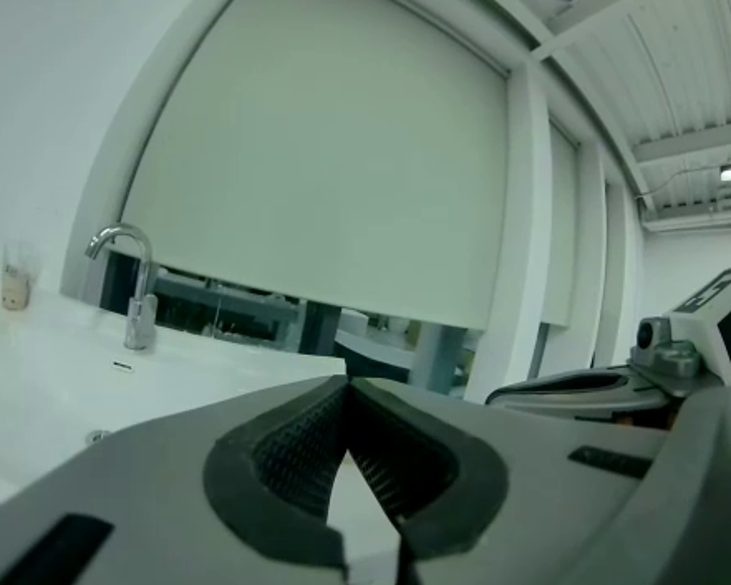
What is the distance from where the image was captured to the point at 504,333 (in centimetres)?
109.4

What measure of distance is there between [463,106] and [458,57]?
0.350 metres

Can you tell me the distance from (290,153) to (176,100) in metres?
0.437

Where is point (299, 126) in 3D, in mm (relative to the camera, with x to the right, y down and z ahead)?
(-218, -556, 703)

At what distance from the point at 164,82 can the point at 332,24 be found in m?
0.725

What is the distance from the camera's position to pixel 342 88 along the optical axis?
741 mm

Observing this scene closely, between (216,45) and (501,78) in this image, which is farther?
(501,78)

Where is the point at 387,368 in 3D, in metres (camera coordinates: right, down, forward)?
(0.137, 0.480, 1.564)

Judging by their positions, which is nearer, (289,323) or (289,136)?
(289,136)

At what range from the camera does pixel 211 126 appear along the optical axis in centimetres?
58.7

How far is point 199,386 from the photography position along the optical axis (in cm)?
42.1

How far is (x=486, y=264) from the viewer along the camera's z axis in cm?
113.3

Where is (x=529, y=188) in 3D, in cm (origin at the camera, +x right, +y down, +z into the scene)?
(82.2, -48.6, 105.4)

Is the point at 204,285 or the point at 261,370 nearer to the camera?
the point at 261,370

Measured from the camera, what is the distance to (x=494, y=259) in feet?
3.795

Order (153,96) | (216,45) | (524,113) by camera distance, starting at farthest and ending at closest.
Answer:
(524,113)
(216,45)
(153,96)

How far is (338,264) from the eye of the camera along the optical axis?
2.721 feet

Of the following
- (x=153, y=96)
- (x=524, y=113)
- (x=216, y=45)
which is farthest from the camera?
(x=524, y=113)

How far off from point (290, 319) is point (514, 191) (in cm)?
137.6

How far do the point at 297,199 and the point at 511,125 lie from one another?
1.306 metres

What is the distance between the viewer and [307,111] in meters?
0.705

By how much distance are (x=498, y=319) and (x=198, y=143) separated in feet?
4.586

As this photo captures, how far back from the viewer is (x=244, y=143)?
0.641m
